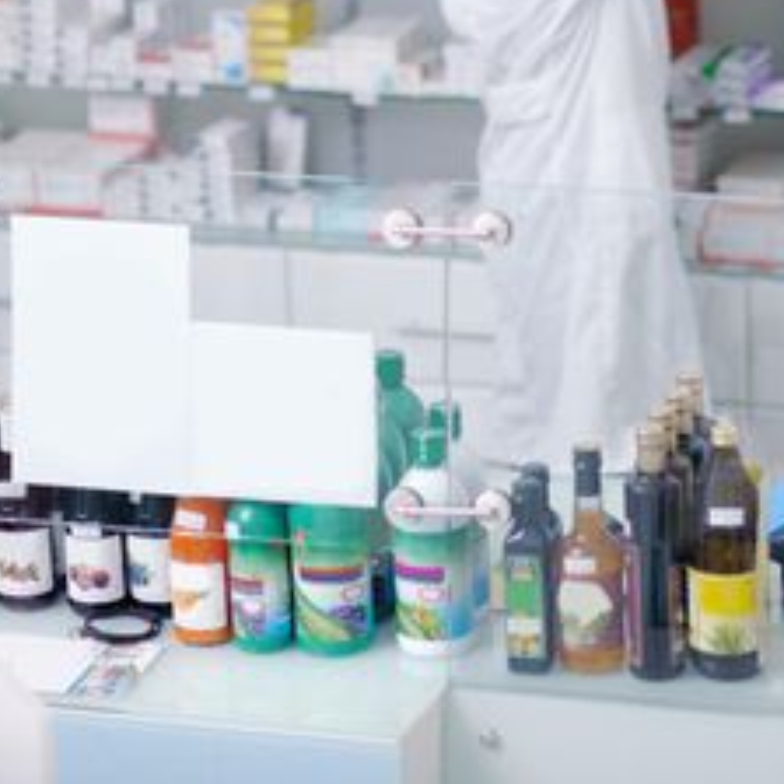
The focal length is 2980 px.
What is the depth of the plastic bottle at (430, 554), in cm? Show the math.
Endpoints: (422, 426), (444, 653)
Physical span ≈ 29.2 cm
Span in pixels = √((444 − 422)² + (653 − 426)²) = 228 px
Distance = focal length × physical span / span in pixels = 2980 × 29.2 / 228 = 381.6 cm
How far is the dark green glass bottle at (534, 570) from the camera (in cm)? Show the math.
Endpoints: (535, 464), (528, 674)
Physical span ≈ 26.5 cm
Span in pixels = √((535 − 528)² + (674 − 464)²) = 210 px
Distance = focal length × physical span / span in pixels = 2980 × 26.5 / 210 = 376.0 cm
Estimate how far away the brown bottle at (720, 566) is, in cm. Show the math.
Endpoints: (724, 419), (724, 680)
Physical span ≈ 32.3 cm
Span in pixels = 680 − 419 = 261 px
Distance = focal length × physical span / span in pixels = 2980 × 32.3 / 261 = 368.8 cm
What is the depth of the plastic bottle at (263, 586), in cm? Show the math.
Endpoints: (253, 501), (263, 652)
Physical span ≈ 19.8 cm
Span in pixels = √((263 − 253)² + (652 − 501)²) = 151 px
Distance = focal length × physical span / span in pixels = 2980 × 19.8 / 151 = 390.8 cm
